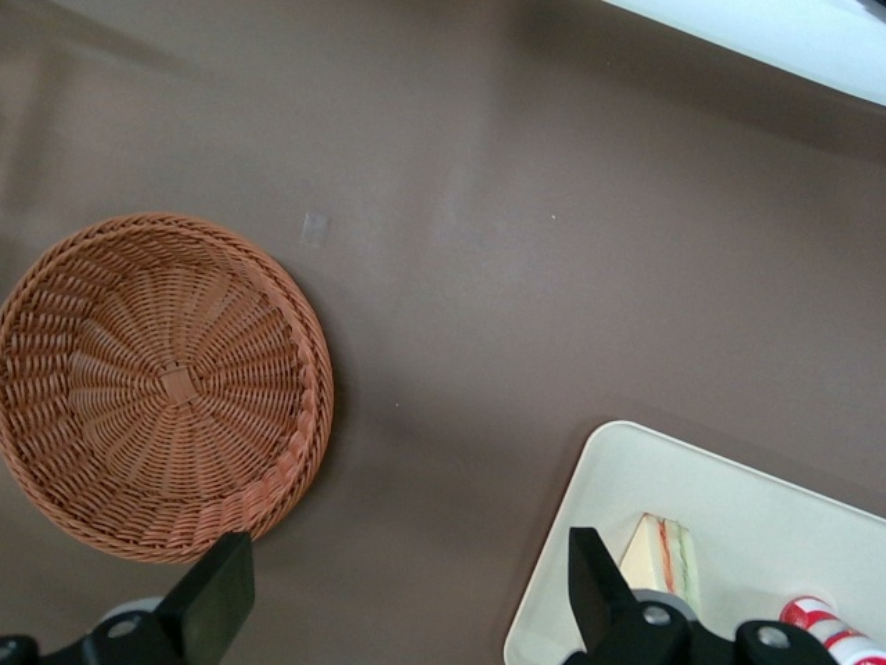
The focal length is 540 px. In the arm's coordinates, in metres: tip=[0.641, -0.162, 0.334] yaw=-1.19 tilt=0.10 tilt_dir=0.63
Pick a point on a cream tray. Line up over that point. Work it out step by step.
Cream tray: pixel (748, 500)
Going straight down, the gripper lands at: (441, 373)
Error right in the picture ≈ 0.280 m
Error up in the picture ≈ -0.119 m
Picture right, in the arm's axes = (cos(yaw), sin(yaw)) = (cos(-1.19), sin(-1.19)) = (0.372, -0.928)
Picture up, in the arm's axes = (-sin(yaw), cos(yaw)) = (0.928, 0.372)
Move = error right * picture right + error up * picture up = 0.280 * (0.372, -0.928) + (-0.119) * (0.928, 0.372) = (-0.006, -0.304) m
New position = tip + move = (0.641, -0.162) + (-0.006, -0.304) = (0.635, -0.466) m
Length of the move = sqrt((-0.006)^2 + (-0.304)^2) = 0.304 m
Already lined up (within 0.02 m)? 0.304 >= 0.02, so no
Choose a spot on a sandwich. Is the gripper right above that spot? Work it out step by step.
Sandwich: pixel (663, 556)
Going straight down, the gripper lands at: (441, 373)
Error right in the picture ≈ 0.195 m
Error up in the picture ≈ -0.160 m
Picture right, in the arm's axes = (cos(yaw), sin(yaw)) = (cos(-1.19), sin(-1.19)) = (0.372, -0.928)
Picture up, in the arm's axes = (-sin(yaw), cos(yaw)) = (0.928, 0.372)
Move = error right * picture right + error up * picture up = 0.195 * (0.372, -0.928) + (-0.160) * (0.928, 0.372) = (-0.076, -0.240) m
New position = tip + move = (0.641, -0.162) + (-0.076, -0.240) = (0.565, -0.402) m
Length of the move = sqrt((-0.076)^2 + (-0.240)^2) = 0.252 m
Lined up (within 0.02 m)? 0.252 >= 0.02, so no
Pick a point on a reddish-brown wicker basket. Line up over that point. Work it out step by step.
Reddish-brown wicker basket: pixel (159, 381)
Going straight down, the gripper lands at: (441, 373)
Error right in the picture ≈ -0.259 m
Error up in the picture ≈ -0.003 m
Picture right, in the arm's axes = (cos(yaw), sin(yaw)) = (cos(-1.19), sin(-1.19)) = (0.372, -0.928)
Picture up, in the arm's axes = (-sin(yaw), cos(yaw)) = (0.928, 0.372)
Move = error right * picture right + error up * picture up = -0.259 * (0.372, -0.928) + (-0.003) * (0.928, 0.372) = (-0.099, 0.239) m
New position = tip + move = (0.641, -0.162) + (-0.099, 0.239) = (0.542, 0.077) m
Length of the move = sqrt((-0.099)^2 + 0.239^2) = 0.259 m
Already lined up (within 0.02 m)? 0.259 >= 0.02, so no
